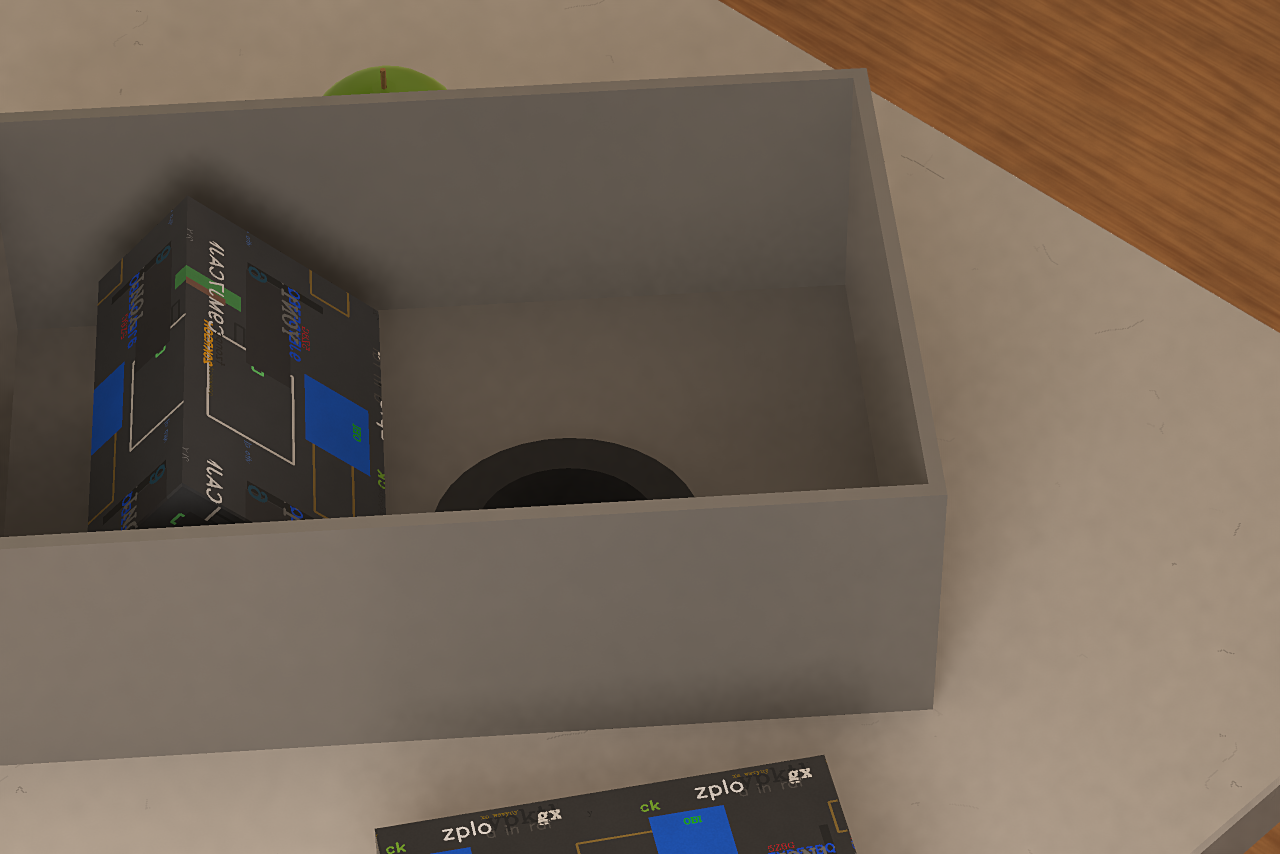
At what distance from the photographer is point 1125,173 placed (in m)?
3.032

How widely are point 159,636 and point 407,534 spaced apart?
10.8 centimetres

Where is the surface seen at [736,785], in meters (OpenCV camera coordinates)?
(0.036, 0.132, 1.397)

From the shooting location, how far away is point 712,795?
139.4 centimetres

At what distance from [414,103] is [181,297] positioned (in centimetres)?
14.8

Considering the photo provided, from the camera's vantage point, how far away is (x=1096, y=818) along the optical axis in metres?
1.466

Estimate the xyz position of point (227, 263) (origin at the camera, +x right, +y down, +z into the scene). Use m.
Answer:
(-0.169, -0.067, 1.551)

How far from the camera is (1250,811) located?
147.2 centimetres

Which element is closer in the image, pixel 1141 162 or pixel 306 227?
pixel 306 227

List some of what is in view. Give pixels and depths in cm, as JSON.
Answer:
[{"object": "box", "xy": [230, 386], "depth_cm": 149.9}]

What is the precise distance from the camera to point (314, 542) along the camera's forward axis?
141.8 cm

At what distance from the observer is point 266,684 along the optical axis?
1469mm

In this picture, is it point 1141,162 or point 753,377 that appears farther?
point 1141,162

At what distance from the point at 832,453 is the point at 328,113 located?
258 millimetres

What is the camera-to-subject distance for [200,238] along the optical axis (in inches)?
60.94

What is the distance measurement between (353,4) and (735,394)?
0.336 meters

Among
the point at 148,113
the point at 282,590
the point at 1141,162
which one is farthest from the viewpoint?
the point at 1141,162

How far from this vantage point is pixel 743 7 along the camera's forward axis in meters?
3.194
